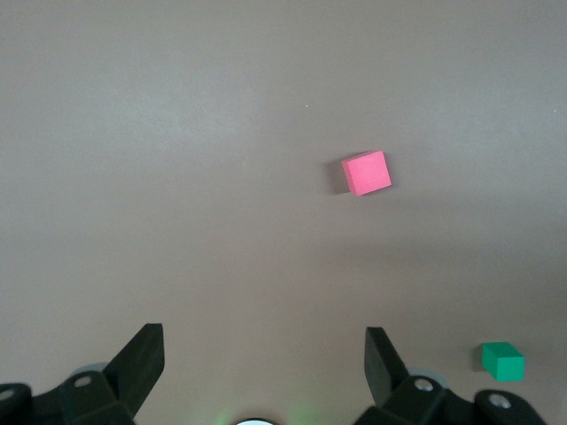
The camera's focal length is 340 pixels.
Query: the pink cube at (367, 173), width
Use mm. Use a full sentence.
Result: Side to side, the width of the pink cube at (367, 173) is about 66 mm.
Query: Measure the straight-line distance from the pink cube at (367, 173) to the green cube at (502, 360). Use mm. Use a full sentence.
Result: The distance from the pink cube at (367, 173) to the green cube at (502, 360) is 438 mm.
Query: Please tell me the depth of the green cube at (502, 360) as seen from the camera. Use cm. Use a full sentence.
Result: Measured from the camera, the green cube at (502, 360) is 63.1 cm away.
